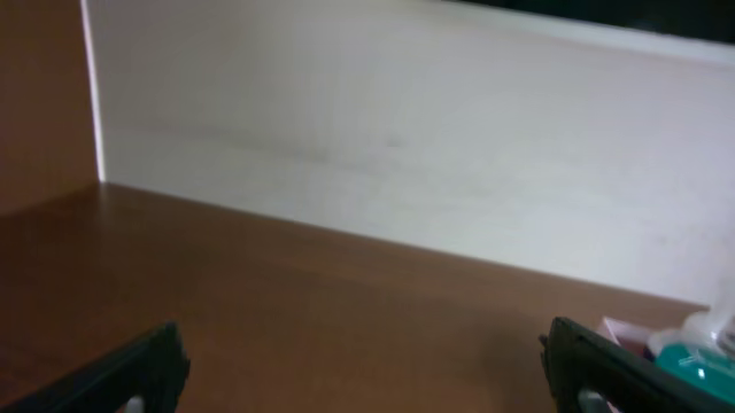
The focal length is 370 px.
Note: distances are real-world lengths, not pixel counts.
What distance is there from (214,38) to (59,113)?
271 mm

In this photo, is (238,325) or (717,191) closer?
(238,325)

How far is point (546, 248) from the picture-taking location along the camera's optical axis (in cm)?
62.3

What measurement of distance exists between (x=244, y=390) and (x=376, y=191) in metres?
0.380

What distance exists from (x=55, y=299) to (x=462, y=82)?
0.572 metres

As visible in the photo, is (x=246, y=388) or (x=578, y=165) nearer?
(x=246, y=388)

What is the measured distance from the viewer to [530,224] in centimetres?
61.3

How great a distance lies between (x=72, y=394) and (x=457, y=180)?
581mm

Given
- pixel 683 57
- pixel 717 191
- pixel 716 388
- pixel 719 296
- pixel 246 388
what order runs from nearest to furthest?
pixel 716 388 → pixel 246 388 → pixel 683 57 → pixel 717 191 → pixel 719 296

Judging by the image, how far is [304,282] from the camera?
49.1 cm

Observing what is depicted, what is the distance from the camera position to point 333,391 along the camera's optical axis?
33.5 cm

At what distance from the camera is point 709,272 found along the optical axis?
1.974 ft

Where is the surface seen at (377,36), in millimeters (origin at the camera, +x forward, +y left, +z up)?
(551, -13, 255)

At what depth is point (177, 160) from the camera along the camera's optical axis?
25.95 inches

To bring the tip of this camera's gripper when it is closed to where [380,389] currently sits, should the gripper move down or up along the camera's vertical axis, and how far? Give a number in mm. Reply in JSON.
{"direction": "down", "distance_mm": 136}

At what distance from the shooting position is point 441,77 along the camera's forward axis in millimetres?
556

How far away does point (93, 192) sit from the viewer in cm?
64.1

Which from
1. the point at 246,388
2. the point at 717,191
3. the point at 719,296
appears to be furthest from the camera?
the point at 719,296

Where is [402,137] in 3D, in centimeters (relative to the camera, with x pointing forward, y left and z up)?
(59.3, -5.4, 11.2)

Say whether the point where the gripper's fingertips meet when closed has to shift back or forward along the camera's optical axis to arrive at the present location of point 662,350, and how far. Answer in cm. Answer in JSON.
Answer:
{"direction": "forward", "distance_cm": 19.2}

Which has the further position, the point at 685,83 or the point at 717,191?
the point at 717,191

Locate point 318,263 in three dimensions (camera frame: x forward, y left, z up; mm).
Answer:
(545, 72, -81)

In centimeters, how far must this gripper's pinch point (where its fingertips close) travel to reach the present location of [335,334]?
33.1

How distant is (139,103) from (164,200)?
170 mm

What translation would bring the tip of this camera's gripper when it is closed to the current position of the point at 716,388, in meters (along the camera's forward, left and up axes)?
(0.156, -0.237, -0.089)

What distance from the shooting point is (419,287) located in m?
0.528

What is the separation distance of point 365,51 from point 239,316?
0.409m
